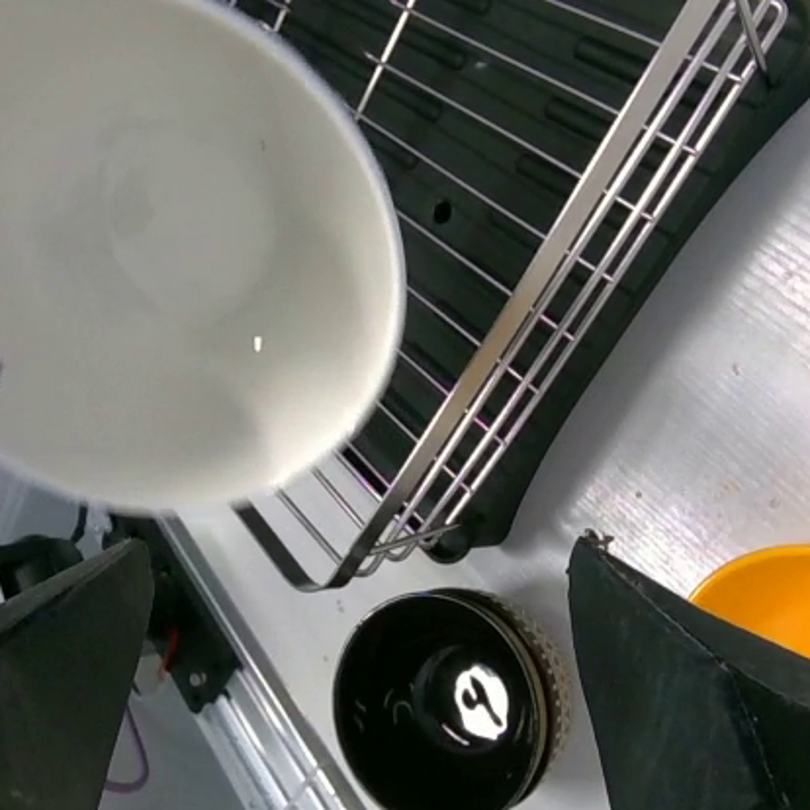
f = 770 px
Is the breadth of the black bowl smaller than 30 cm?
Yes
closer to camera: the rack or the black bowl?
rack
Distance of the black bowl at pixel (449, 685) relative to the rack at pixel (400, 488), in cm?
16.0
